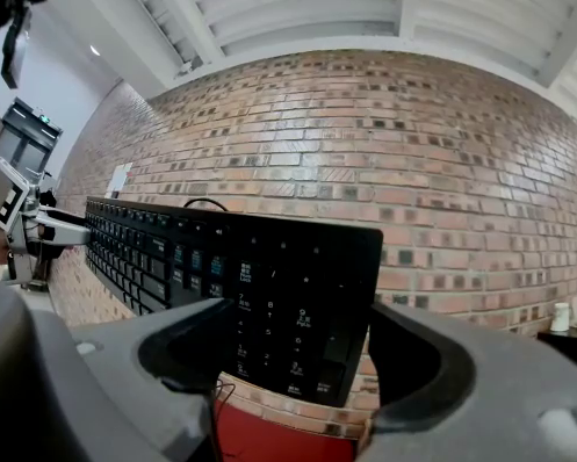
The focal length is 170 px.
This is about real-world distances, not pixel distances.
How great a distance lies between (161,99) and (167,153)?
0.880 metres

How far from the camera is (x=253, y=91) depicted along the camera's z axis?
0.764 meters

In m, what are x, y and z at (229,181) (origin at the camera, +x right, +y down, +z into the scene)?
(-0.227, -0.185, 0.639)

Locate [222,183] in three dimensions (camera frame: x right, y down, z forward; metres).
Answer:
(-0.258, -0.178, 0.646)

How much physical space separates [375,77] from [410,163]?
52.2 cm

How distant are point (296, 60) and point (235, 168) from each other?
0.797 meters

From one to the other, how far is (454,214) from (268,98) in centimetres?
90.7

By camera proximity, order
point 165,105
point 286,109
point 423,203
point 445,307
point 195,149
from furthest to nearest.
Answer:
point 165,105
point 195,149
point 286,109
point 423,203
point 445,307

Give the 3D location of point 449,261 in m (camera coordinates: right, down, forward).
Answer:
(0.453, 0.097, 0.384)

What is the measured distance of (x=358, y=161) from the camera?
1.719ft

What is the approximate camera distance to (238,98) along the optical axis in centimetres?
77.9

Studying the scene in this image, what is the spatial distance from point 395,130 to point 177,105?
138.7cm

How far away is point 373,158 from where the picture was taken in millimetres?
512

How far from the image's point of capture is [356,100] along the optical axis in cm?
58.7

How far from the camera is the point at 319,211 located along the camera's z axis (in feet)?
1.704

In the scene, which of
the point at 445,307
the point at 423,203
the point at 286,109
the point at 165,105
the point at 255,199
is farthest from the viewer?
the point at 165,105

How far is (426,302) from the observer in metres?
0.382

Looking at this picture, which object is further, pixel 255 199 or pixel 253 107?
pixel 253 107

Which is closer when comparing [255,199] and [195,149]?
[255,199]

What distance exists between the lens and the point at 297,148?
0.597 meters

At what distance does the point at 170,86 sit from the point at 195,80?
0.401 meters

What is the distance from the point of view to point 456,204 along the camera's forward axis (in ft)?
1.332

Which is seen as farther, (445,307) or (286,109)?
(286,109)
